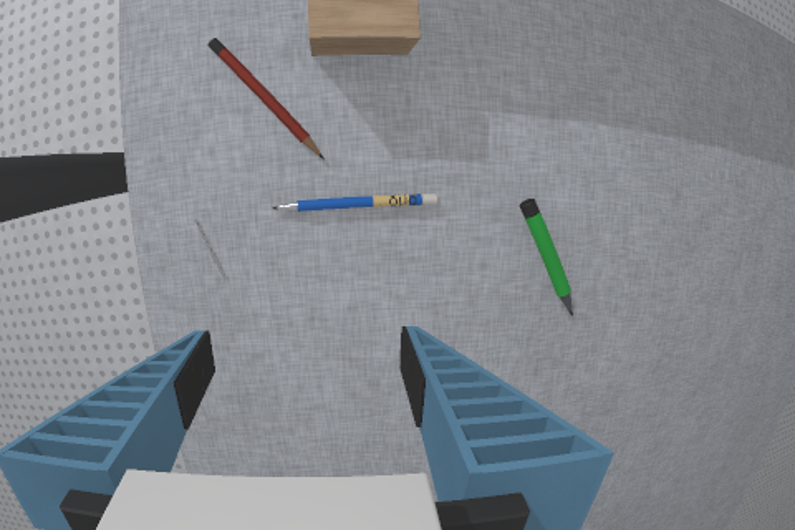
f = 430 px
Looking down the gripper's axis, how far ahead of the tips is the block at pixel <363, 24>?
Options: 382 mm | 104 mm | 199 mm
199 mm

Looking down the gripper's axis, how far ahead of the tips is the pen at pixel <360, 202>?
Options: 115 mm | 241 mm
241 mm

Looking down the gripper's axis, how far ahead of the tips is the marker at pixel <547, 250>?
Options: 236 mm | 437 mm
236 mm

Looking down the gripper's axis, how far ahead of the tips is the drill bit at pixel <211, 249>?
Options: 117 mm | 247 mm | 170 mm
247 mm

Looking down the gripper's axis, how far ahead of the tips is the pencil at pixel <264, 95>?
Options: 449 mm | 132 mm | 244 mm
244 mm

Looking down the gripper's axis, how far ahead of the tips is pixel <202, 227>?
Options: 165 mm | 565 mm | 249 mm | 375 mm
249 mm

